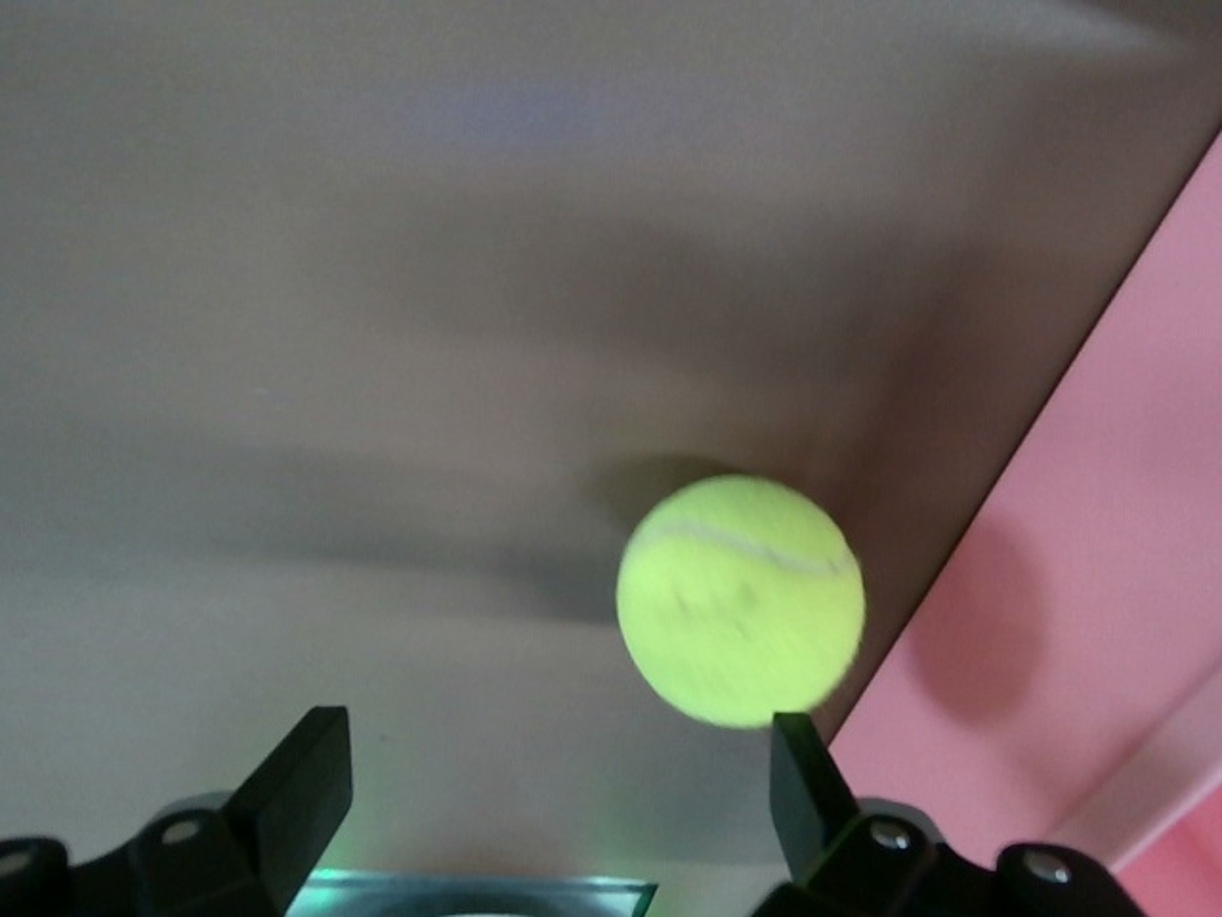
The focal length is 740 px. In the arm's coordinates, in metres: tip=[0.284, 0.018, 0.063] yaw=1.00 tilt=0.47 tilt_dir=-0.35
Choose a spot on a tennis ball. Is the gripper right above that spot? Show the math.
Tennis ball: at (739, 597)
Going straight down, the gripper lands at: (551, 538)
Offset right in the image ≈ 0.045 m
Offset up in the image ≈ 0.012 m, ignoring height (the point only appears below the landing spot because of the viewpoint)
Image right, in the arm's axes = (cos(yaw), sin(yaw)) = (cos(1.00), sin(1.00)) = (0.540, 0.841)
Image up, in the arm's axes = (-sin(yaw), cos(yaw)) = (-0.841, 0.540)
Move = offset right · image right + offset up · image up = 0.045 · (0.540, 0.841) + 0.012 · (-0.841, 0.540) = (0.014, 0.044) m
Target = tip + move = (0.284, 0.018) + (0.014, 0.044) = (0.298, 0.062) m
Length of the move = √(0.014² + 0.044²) = 0.046 m
Lined up (within 0.02 m)? 0.046 ≥ 0.02, so no
